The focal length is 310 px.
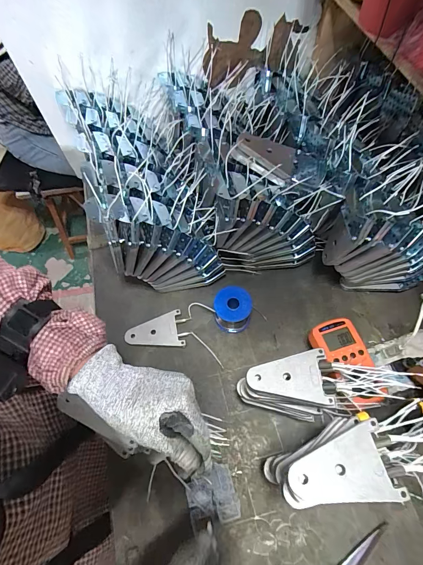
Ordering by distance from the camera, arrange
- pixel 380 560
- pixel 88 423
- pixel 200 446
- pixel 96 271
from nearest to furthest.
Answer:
1. pixel 200 446
2. pixel 88 423
3. pixel 380 560
4. pixel 96 271

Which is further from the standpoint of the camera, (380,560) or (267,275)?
(267,275)

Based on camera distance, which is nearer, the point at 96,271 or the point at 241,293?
the point at 241,293

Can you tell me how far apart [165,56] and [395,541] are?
819mm

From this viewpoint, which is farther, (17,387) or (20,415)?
(20,415)

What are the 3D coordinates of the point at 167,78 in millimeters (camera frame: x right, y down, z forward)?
(-83, -382, 584)

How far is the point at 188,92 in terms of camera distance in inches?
22.06

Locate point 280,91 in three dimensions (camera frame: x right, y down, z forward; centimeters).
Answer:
(12.5, -34.5, 56.5)

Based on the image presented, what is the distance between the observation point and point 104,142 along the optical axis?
19.94 inches

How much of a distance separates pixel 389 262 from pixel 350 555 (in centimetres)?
40.5

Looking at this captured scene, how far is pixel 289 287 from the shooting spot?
1.938 feet

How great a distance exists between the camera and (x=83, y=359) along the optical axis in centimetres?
30.2

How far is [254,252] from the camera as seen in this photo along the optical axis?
1.811 feet

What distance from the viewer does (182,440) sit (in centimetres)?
28.9

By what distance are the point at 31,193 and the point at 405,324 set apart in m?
1.23

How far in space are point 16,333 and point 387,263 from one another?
50.8cm

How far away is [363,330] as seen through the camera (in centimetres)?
54.3

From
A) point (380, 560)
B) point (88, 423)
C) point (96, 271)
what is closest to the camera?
point (88, 423)

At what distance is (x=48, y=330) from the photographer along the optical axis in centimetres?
29.6

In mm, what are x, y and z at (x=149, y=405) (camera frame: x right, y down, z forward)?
(-55, 110, 281)

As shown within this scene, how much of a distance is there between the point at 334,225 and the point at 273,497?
426mm

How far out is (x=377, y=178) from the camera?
44.5 cm

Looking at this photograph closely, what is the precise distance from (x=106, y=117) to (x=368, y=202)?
46.5 cm
